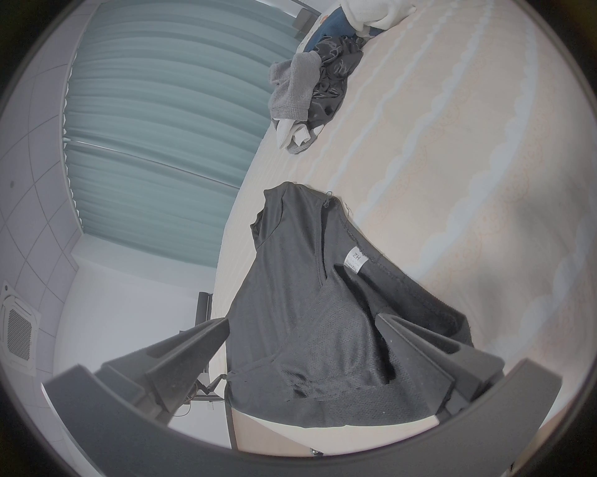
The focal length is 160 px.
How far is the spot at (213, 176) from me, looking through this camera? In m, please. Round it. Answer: About 1.57 m
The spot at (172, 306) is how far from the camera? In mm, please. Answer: About 1933 mm
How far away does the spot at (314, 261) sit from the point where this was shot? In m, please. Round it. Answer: About 0.20 m
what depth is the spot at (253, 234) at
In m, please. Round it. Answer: About 0.42 m
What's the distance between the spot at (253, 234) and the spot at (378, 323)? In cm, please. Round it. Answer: About 38 cm
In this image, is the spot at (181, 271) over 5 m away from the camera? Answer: No
